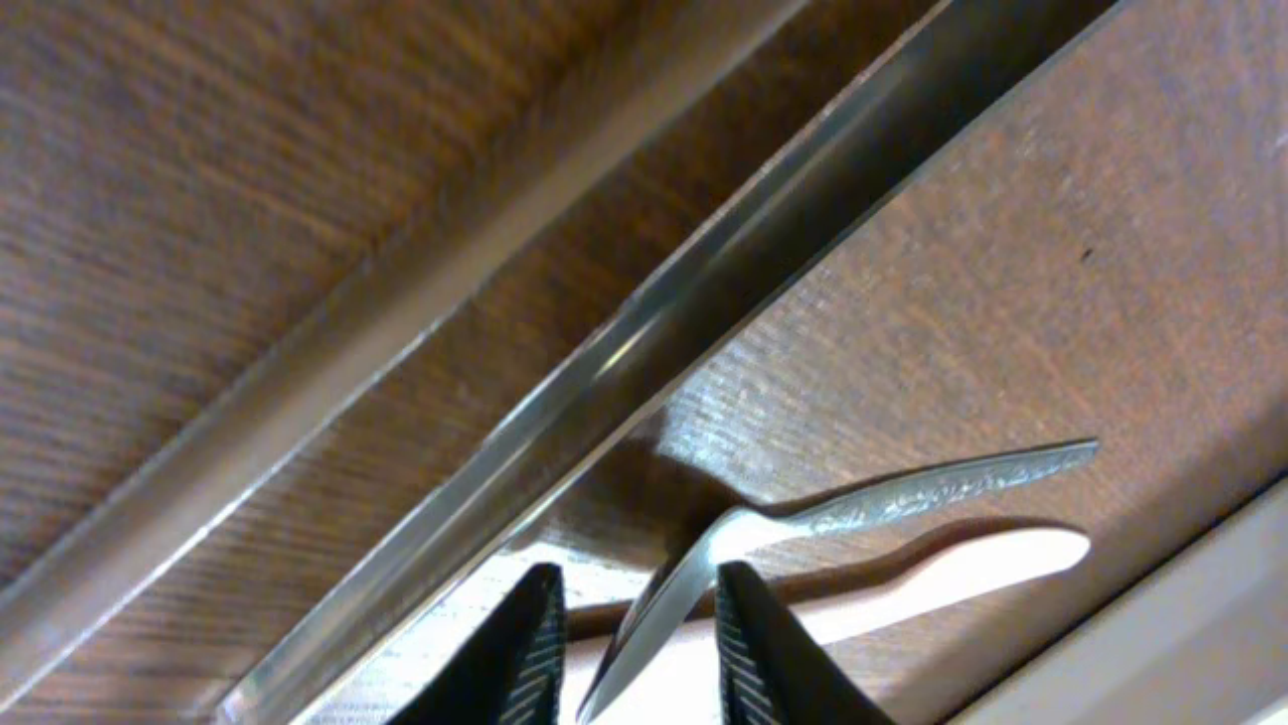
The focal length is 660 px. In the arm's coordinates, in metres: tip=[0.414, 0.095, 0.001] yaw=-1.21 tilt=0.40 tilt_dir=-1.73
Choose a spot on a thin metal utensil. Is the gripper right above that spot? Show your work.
Thin metal utensil: pixel (749, 526)
Spot straight below the gripper: (614, 534)
Error right in the image ~ 0.024 m
Error up in the image ~ -0.006 m
Image right, in the arm's axes = (cos(yaw), sin(yaw)) = (cos(-1.21), sin(-1.21)) = (0.353, -0.936)
Image up, in the arm's axes = (-sin(yaw), cos(yaw)) = (0.936, 0.353)
Move = error right * image right + error up * image up = 0.024 * (0.353, -0.936) + (-0.006) * (0.936, 0.353) = (0.003, -0.025) m
New position = tip + move = (0.414, 0.095) + (0.003, -0.025) = (0.417, 0.070) m
Length of the move = sqrt(0.003**2 + (-0.025)**2) = 0.025 m
Lined up (within 0.02 m)? 0.025 >= 0.02, so no
